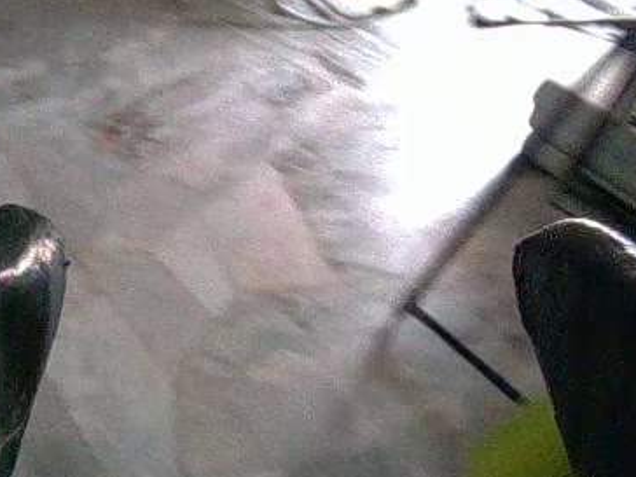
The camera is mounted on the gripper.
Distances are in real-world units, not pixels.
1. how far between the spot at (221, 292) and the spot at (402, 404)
The distance is about 31.0 centimetres.
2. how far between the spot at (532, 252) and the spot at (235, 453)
The distance is about 84.5 centimetres.
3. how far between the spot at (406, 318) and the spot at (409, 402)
The distance is about 17.1 centimetres.
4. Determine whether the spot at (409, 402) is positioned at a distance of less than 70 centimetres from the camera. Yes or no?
No
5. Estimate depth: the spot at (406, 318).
It's about 119.1 centimetres away.
